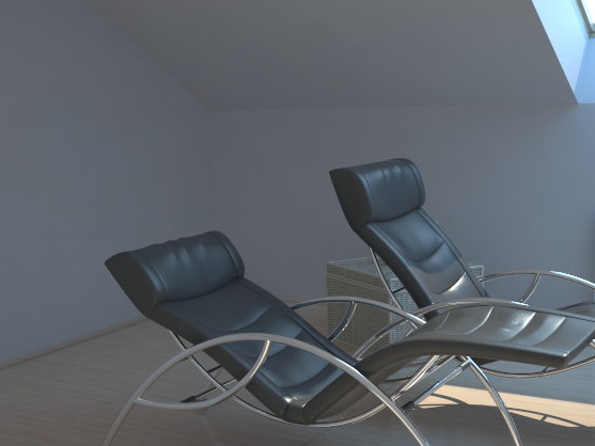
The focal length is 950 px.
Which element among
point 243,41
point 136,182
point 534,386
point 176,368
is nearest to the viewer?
point 534,386

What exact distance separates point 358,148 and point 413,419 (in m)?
2.79

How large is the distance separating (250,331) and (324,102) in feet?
10.1

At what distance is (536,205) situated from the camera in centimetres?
640

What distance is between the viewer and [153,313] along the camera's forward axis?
4.09 meters

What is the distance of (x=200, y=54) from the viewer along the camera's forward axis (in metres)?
6.68

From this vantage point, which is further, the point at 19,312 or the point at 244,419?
the point at 19,312

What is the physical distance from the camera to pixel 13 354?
586 centimetres

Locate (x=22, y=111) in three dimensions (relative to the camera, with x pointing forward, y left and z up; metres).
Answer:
(5.87, 1.69, 0.69)

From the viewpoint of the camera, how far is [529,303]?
6.51 metres

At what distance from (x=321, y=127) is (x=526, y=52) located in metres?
1.88

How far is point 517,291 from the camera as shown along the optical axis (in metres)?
6.54

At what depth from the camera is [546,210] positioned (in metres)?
6.37

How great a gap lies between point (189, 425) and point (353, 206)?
136cm

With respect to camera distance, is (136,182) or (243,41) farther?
(136,182)

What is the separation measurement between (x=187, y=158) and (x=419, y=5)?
2.55 meters

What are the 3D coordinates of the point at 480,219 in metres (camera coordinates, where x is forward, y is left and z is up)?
(6.61, -1.27, 0.02)

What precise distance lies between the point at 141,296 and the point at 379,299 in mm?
2048

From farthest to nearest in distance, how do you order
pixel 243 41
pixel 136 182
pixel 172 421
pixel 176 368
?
pixel 136 182 > pixel 243 41 > pixel 176 368 > pixel 172 421

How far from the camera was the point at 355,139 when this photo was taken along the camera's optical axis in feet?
23.0

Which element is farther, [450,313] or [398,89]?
[398,89]

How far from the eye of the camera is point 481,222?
660 centimetres

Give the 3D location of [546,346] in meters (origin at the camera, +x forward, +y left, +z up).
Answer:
(3.40, -0.90, -0.44)
